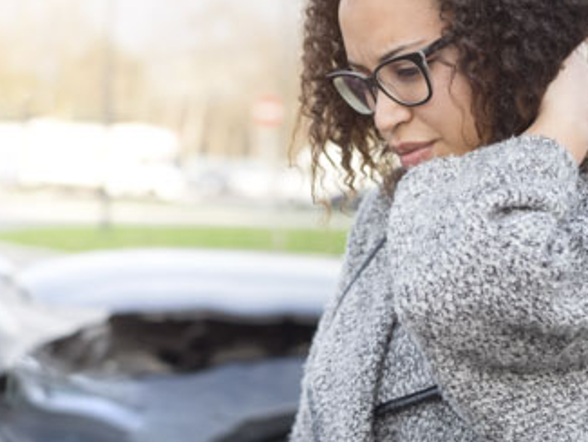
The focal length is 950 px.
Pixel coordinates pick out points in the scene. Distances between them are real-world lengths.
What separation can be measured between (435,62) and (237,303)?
1.97m

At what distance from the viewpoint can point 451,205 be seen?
0.93m

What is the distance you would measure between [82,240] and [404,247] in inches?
563

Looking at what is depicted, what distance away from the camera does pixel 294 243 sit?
15383 millimetres

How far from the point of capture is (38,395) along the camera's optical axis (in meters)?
2.69

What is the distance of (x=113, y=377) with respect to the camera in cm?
266

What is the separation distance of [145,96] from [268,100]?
5374cm

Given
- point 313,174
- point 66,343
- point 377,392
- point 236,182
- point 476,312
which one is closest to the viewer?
point 476,312

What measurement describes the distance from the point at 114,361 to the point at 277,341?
49 cm

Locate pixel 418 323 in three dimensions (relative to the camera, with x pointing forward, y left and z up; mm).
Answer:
(910, -119, -97)

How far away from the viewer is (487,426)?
0.92 m

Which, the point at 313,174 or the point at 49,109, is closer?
the point at 313,174

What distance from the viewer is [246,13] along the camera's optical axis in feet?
129

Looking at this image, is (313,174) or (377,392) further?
(313,174)

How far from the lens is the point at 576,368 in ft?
3.01

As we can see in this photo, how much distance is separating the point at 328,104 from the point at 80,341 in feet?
6.61

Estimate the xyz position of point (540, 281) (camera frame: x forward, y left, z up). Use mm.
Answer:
(866, -222, -54)

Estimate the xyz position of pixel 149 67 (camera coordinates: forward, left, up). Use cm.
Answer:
(6519, 1002, 1059)

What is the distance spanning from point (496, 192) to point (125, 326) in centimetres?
230

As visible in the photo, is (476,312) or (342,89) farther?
(342,89)

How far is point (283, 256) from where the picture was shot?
11.8 feet

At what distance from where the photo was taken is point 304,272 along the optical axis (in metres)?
3.20

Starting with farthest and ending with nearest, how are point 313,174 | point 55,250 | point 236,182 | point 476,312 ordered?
point 236,182 → point 55,250 → point 313,174 → point 476,312
